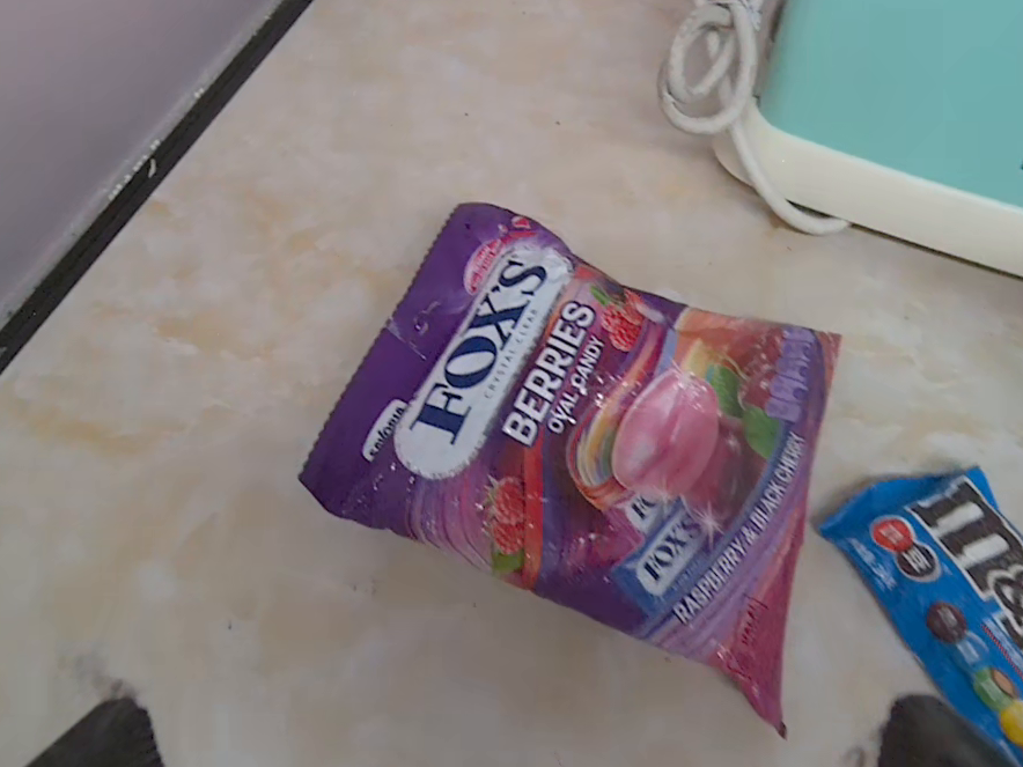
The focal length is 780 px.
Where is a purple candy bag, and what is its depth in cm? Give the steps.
Location: (565, 458)
Endpoints: (382, 328), (802, 531)
Span in pixels = √((802 - 382)² + (531 - 328)²) = 466 px
Real span ≈ 15.3 cm
Distance from the camera = focal length × real span / span in pixels = 780 × 15.3 / 466 = 25.6 cm
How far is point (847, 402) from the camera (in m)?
0.29
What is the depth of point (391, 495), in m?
0.25
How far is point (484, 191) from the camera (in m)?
0.36
